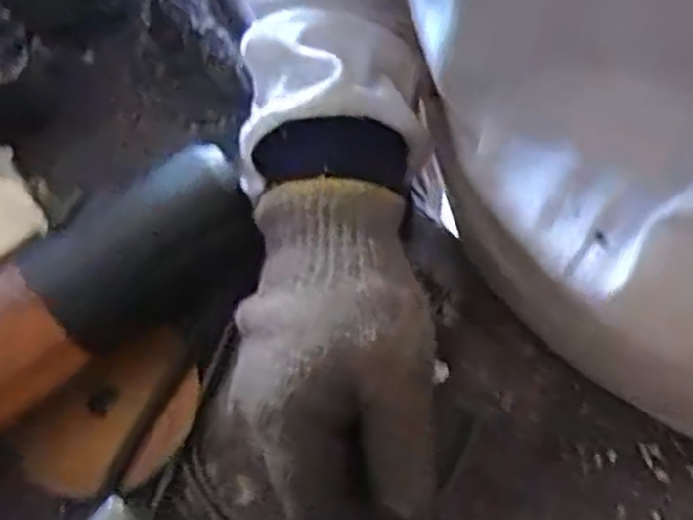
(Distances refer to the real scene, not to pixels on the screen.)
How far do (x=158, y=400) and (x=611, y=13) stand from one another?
10.55 inches

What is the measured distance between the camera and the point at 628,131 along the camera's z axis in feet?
0.78

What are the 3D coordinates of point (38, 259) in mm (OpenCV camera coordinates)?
(-139, 2, 349)

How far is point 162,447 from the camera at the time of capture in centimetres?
35.6

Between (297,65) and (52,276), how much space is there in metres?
0.14

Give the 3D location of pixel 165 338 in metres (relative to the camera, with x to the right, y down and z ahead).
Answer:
(-0.088, 0.040, 0.366)

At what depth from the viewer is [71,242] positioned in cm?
35.4

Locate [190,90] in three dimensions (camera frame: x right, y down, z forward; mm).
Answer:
(-87, -94, 440)

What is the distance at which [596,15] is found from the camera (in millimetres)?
218

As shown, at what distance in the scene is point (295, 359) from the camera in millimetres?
275

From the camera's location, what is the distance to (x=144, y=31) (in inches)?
17.79

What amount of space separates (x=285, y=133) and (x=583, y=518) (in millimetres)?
224

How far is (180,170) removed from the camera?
0.37 m

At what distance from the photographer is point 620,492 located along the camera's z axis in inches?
13.01

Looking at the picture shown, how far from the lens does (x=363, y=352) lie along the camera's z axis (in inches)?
10.74

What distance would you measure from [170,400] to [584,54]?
0.25m

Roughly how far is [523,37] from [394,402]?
0.14 metres
